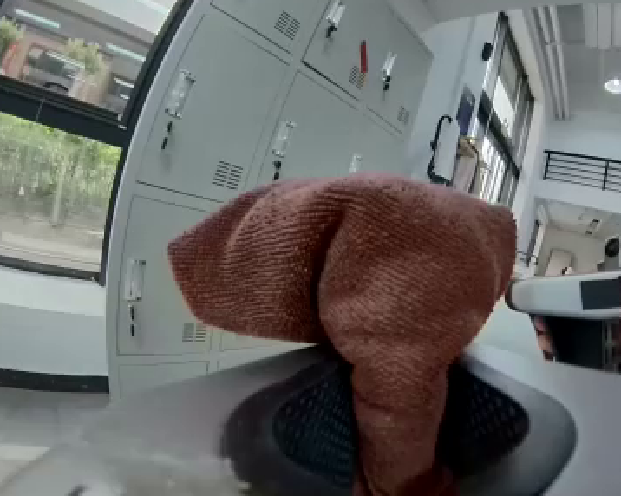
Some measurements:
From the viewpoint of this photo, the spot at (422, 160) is 1515 mm away.
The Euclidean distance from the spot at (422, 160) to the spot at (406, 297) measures 1703 mm.
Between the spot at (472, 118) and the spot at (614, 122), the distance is 4609 mm.
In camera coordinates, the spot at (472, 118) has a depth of 1942 mm.
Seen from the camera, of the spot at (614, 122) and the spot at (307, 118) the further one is the spot at (614, 122).
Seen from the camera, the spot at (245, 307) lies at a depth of 93 mm.
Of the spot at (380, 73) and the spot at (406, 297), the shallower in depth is the spot at (406, 297).
